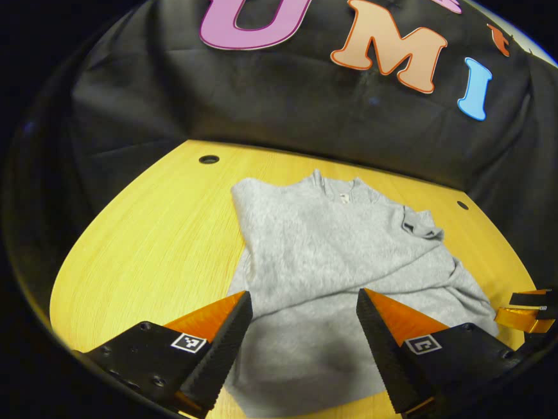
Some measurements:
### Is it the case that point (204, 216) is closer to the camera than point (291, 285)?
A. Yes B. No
B. No

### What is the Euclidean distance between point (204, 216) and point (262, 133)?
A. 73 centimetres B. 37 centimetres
B. 37 centimetres

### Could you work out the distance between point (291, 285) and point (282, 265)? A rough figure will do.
3 centimetres

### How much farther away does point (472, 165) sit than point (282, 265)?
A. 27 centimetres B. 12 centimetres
A. 27 centimetres

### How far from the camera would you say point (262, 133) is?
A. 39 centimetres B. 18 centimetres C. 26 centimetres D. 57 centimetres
D. 57 centimetres

